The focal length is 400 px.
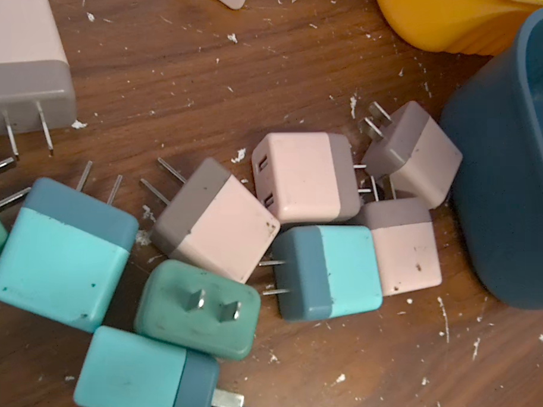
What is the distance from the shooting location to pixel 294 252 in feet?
0.605

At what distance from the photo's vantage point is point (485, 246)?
24.7 cm

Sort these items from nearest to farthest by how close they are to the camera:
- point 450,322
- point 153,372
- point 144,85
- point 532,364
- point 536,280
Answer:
point 153,372
point 144,85
point 536,280
point 450,322
point 532,364

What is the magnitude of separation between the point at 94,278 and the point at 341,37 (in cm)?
20.9

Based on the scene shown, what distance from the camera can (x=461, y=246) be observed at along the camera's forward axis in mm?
268

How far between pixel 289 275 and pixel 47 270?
0.103 m

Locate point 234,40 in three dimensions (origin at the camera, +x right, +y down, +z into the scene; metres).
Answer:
(-0.022, -0.083, 0.234)

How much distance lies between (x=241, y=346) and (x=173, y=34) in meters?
0.157

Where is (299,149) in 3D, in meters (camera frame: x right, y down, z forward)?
(0.013, -0.023, 0.200)

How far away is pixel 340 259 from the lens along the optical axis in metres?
0.191

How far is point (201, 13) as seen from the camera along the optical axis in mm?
229

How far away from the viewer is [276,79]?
0.786 ft

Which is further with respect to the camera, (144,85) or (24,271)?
(144,85)

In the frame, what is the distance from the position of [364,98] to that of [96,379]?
21.6 cm

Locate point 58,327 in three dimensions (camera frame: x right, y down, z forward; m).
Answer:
(-0.088, 0.048, 0.154)

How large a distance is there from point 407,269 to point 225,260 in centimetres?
9.9

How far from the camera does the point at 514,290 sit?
0.241m

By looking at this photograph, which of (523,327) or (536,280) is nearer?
(536,280)

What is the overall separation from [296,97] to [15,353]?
7.36 inches

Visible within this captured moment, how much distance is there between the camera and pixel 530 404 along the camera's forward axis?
259 millimetres

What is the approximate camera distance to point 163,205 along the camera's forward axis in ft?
0.617

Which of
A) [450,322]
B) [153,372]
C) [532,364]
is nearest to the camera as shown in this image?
[153,372]

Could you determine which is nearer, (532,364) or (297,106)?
(297,106)
